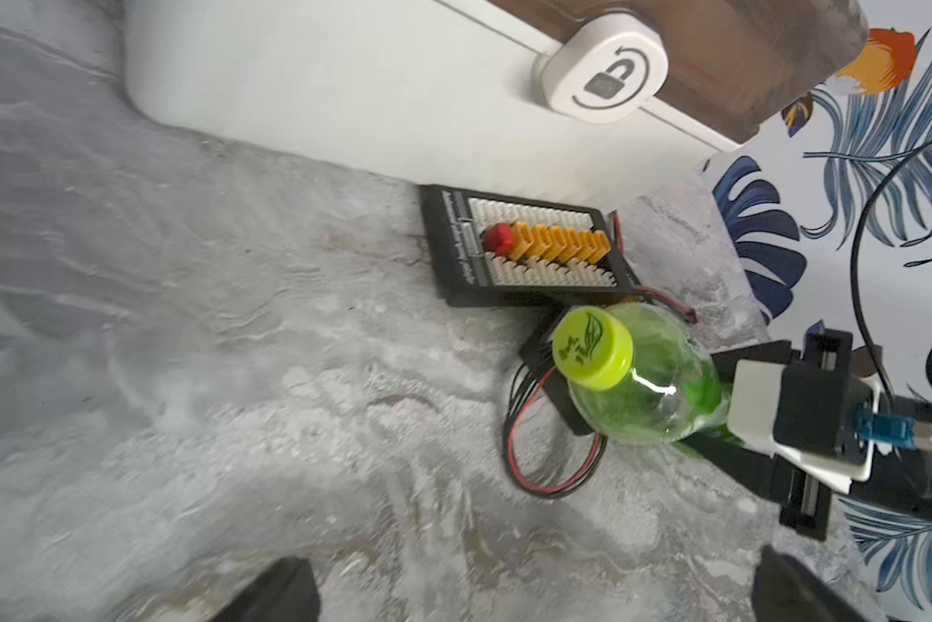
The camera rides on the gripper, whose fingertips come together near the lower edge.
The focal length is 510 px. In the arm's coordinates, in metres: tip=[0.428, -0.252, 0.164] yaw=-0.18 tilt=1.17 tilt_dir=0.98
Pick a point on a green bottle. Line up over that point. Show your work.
Green bottle: pixel (649, 393)
Where the gripper would land: (266, 605)
Offset right in the picture ≈ 0.113 m
Offset up in the picture ≈ 0.078 m
Picture right, in the arm's axes = (cos(yaw), sin(yaw)) = (cos(-0.18), sin(-0.18)) = (0.984, -0.179)
Picture up, in the arm's axes = (-sin(yaw), cos(yaw)) = (0.179, 0.984)
Move = offset right × picture right + offset up × picture up = 0.113 × (0.984, -0.179) + 0.078 × (0.179, 0.984) = (0.125, 0.057) m
Target = tip + move = (0.428, -0.252) + (0.125, 0.057) = (0.553, -0.195) m
Length of the move = √(0.125² + 0.057²) = 0.137 m
Already lined up (within 0.02 m)? 0.137 ≥ 0.02, so no
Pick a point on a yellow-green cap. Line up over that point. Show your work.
Yellow-green cap: pixel (592, 336)
Where the gripper would land: (266, 605)
Offset right in the picture ≈ 0.082 m
Offset up in the picture ≈ 0.097 m
Picture right, in the arm's axes = (cos(yaw), sin(yaw)) = (cos(-0.18), sin(-0.18)) = (0.984, -0.179)
Picture up, in the arm's axes = (-sin(yaw), cos(yaw)) = (0.179, 0.984)
Move = offset right × picture right + offset up × picture up = 0.082 × (0.984, -0.179) + 0.097 × (0.179, 0.984) = (0.098, 0.081) m
Target = tip + move = (0.428, -0.252) + (0.098, 0.081) = (0.526, -0.171) m
Length of the move = √(0.098² + 0.081²) = 0.127 m
Already lined up (within 0.02 m)? 0.127 ≥ 0.02, so no
